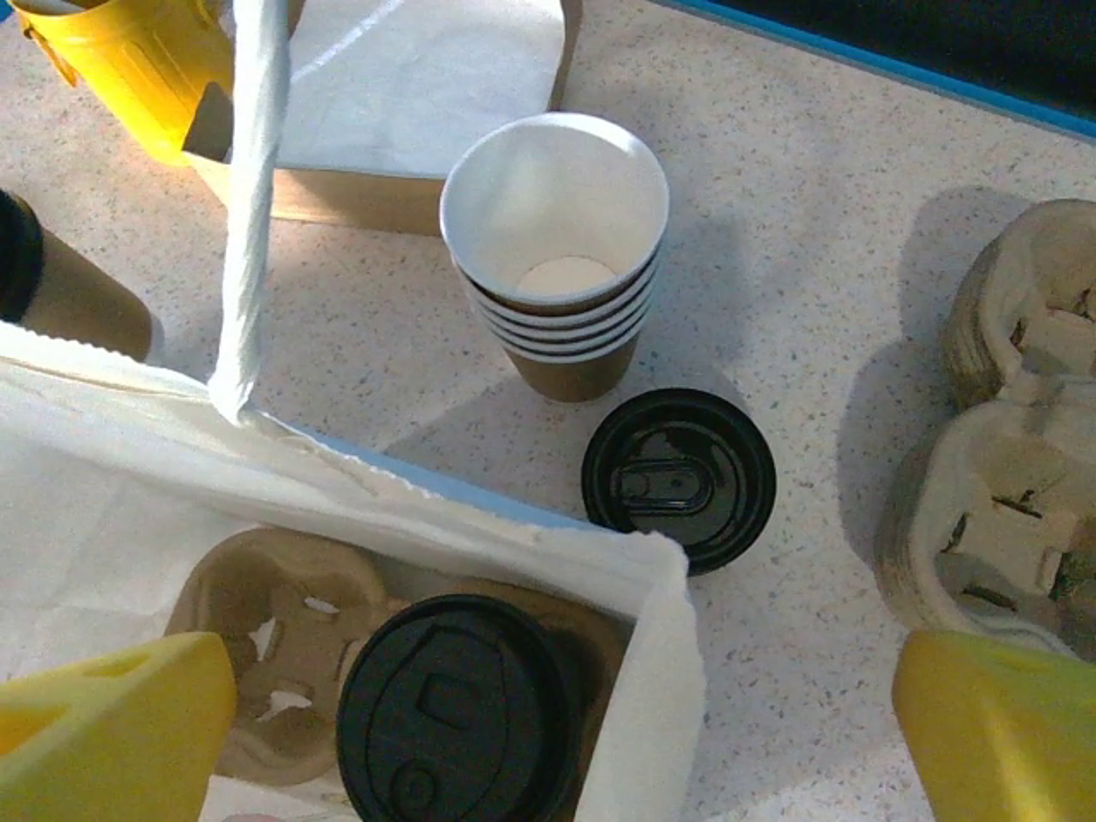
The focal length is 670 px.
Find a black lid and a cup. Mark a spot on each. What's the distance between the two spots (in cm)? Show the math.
Black lid: at (679, 466), depth ≈ 33.4 cm
Cup: at (55, 291), depth ≈ 28.4 cm
Gap across the image ≈ 28.7 cm
Depth gap = 33.4 − 28.4 = 5.0 cm
Straight-line distance = √(gap across the image² + depth gap²) = √(28.7² + 5.0²) = 29.1 cm
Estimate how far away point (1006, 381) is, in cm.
28.0
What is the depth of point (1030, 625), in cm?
24.9
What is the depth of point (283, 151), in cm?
44.2
